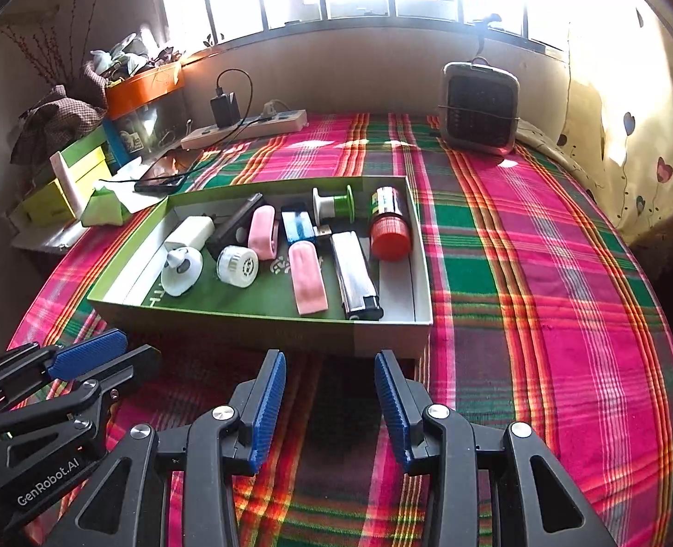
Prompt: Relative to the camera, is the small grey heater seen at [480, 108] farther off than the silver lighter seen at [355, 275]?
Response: yes

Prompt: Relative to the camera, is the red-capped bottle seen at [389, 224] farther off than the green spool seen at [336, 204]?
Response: no

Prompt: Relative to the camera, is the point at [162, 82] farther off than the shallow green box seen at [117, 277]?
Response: yes

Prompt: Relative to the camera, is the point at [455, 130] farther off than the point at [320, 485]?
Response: yes

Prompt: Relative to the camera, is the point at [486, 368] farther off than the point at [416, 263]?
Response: no

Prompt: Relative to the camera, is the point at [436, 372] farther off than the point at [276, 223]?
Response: no

